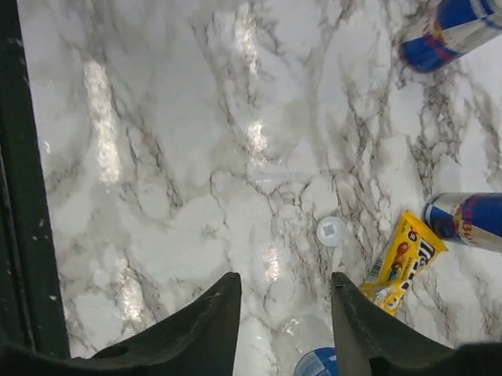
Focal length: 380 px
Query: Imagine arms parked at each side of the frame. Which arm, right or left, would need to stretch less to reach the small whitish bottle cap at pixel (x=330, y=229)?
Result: Right
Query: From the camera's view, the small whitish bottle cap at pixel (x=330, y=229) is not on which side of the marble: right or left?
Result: Left
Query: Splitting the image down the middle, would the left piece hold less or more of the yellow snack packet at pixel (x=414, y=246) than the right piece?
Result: Less
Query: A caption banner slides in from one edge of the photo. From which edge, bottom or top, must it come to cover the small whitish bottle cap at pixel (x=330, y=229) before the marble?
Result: Bottom
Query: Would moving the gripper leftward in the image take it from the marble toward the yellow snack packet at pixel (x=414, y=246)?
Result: No
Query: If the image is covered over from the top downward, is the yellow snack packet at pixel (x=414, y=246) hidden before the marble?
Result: No
